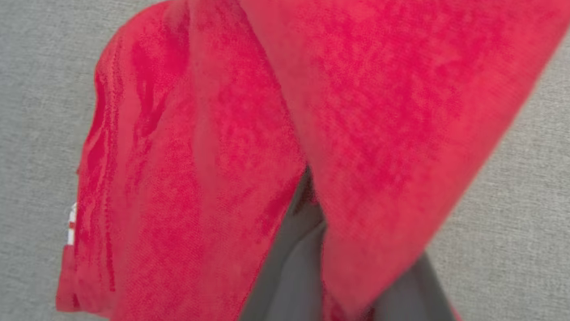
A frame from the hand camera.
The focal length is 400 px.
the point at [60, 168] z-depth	9.2 in
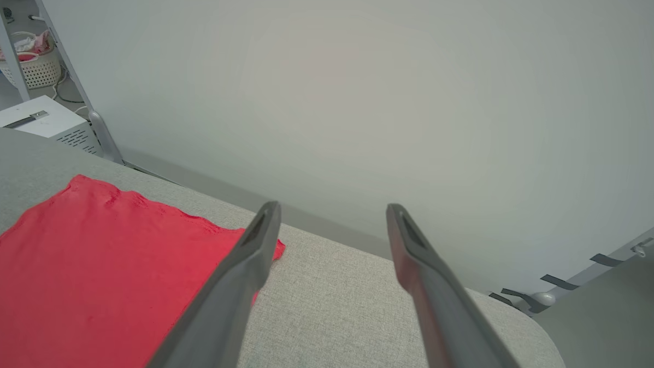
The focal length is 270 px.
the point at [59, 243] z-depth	12.4 in
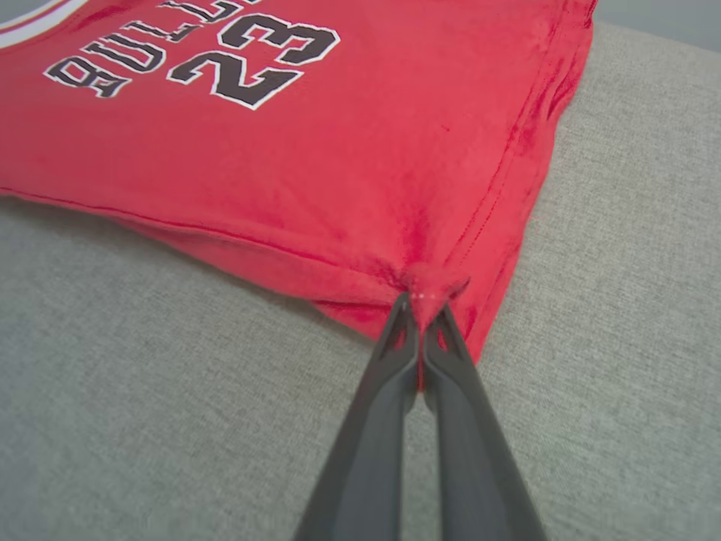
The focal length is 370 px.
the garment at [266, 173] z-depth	7.1 in
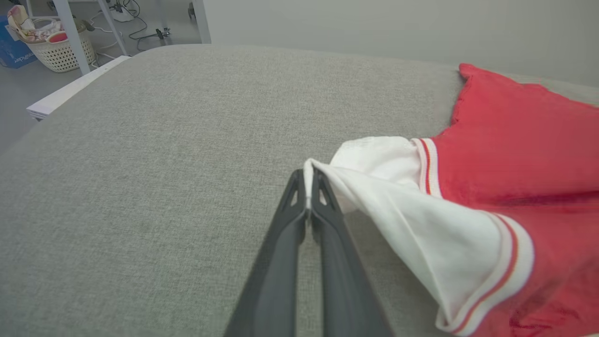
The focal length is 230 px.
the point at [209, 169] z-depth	7.5 in
